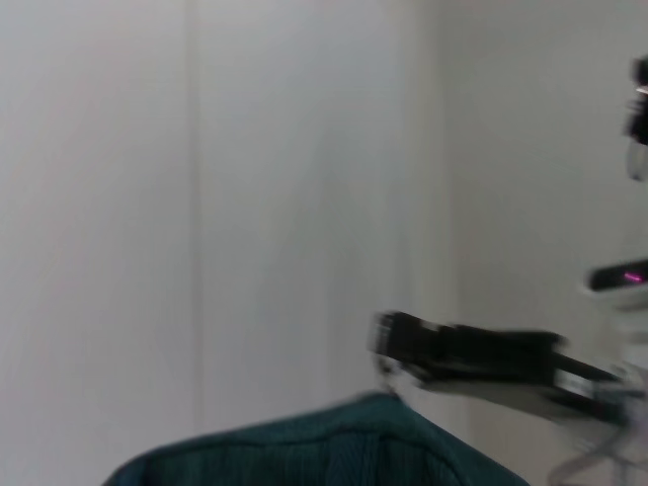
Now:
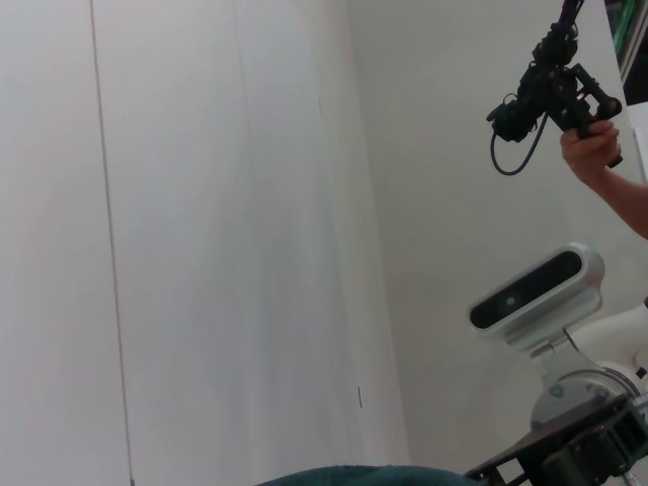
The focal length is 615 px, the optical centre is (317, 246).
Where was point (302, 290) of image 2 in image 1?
[367, 276]
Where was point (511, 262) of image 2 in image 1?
[587, 260]
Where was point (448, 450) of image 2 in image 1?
[512, 447]
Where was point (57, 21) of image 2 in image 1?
[147, 13]
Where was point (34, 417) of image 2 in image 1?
[117, 371]
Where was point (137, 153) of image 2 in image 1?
[215, 137]
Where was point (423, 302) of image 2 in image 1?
[492, 297]
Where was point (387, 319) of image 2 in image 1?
[454, 312]
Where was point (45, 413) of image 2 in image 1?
[126, 368]
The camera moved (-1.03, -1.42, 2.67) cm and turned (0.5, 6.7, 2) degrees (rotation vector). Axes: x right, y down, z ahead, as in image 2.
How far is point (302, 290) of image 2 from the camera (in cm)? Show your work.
Same point in image 1: (367, 276)
Lens distortion: small
Without the rotation = (367, 276) rotated by (-0.5, -6.7, -2) degrees = (296, 281)
Parallax in y = 281 − 290 = -9 px, too small to triangulate
Depth by eye ≈ 106.6 cm
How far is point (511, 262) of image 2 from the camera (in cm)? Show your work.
Same point in image 1: (587, 260)
Lens distortion: small
Without the rotation = (587, 260) rotated by (-0.5, -6.7, -2) degrees = (506, 257)
Parallax in x = 506 − 511 = -5 px, too small to triangulate
Depth by eye ≈ 156.5 cm
